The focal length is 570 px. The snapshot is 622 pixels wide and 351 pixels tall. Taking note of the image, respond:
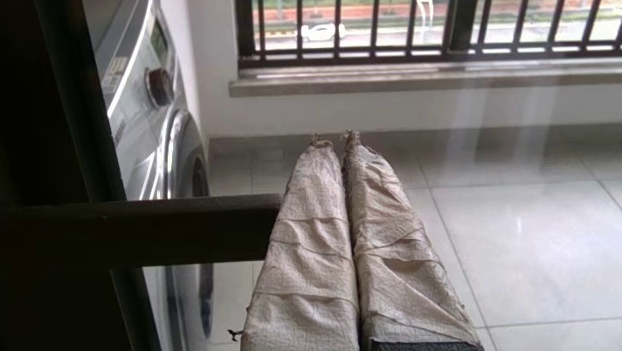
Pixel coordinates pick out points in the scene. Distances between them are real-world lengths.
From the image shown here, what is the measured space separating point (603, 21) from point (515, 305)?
126.5 cm

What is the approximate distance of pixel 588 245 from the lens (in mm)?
1717

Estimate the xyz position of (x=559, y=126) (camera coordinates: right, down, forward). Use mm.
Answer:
(946, -184, 2167)

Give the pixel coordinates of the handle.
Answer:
(114, 229)

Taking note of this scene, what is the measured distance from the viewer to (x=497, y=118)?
2.132 m

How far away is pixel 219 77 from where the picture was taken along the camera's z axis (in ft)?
6.372

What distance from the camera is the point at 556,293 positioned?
5.138 ft

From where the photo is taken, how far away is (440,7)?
6.765 feet

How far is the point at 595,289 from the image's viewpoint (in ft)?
5.210

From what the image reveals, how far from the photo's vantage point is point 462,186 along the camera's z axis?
1.896 m

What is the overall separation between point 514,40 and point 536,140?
39.7 cm

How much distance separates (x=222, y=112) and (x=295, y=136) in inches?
11.26

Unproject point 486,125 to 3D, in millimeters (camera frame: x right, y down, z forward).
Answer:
(660, -186, 2140)

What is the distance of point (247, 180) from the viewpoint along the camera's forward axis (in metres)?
1.979

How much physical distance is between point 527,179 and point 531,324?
2.017 ft

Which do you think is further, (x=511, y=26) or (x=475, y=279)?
(x=511, y=26)

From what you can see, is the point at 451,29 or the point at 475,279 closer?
the point at 475,279
